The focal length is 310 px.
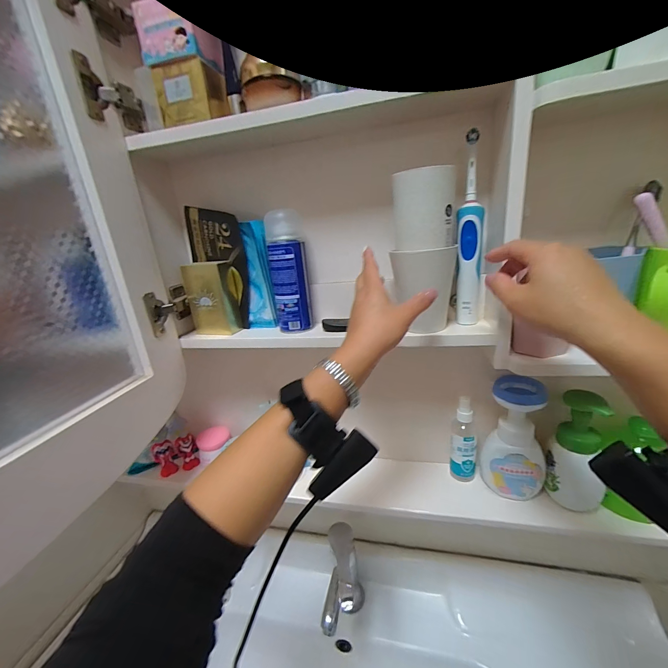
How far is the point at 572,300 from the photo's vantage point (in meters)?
0.214

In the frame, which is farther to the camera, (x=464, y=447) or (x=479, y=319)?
(x=464, y=447)

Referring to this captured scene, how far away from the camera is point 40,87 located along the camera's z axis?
31.3cm

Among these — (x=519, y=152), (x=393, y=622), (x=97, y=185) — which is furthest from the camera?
(x=393, y=622)

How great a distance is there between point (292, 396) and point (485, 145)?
0.373 metres

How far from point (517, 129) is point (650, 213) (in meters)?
0.166

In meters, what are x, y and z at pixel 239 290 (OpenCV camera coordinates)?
(-0.144, -0.066, 0.473)

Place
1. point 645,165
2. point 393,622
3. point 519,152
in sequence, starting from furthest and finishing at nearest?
point 393,622, point 645,165, point 519,152

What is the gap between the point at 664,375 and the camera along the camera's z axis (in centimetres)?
18.4

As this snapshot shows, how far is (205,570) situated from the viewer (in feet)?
0.747

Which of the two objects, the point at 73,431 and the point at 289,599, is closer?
the point at 73,431

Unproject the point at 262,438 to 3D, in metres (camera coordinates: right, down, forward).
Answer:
(-0.058, 0.085, 0.252)

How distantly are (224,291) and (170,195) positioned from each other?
0.527ft

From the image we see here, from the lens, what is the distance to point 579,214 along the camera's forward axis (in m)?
0.482

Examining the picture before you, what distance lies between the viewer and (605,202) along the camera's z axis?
0.450 metres

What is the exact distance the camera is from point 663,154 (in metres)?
0.380

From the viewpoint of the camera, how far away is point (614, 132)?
0.417 meters

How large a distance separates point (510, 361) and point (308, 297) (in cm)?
26.9

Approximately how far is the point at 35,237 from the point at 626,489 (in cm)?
78.6

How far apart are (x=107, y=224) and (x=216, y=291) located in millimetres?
147

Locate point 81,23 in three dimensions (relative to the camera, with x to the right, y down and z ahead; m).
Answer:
(-0.268, -0.329, 0.328)

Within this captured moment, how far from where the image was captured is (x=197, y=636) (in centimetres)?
20.7

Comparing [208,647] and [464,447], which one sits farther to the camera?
[464,447]
